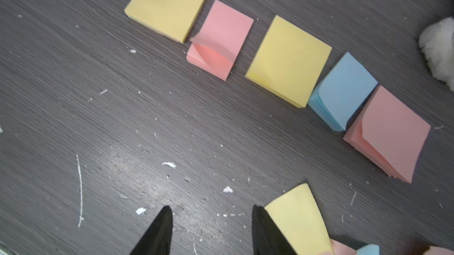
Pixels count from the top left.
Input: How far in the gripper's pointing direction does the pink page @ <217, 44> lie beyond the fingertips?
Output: 157 millimetres forward.
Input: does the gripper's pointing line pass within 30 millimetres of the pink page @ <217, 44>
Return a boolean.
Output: false
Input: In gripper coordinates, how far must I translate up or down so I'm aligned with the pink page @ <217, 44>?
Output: 57 millimetres up.
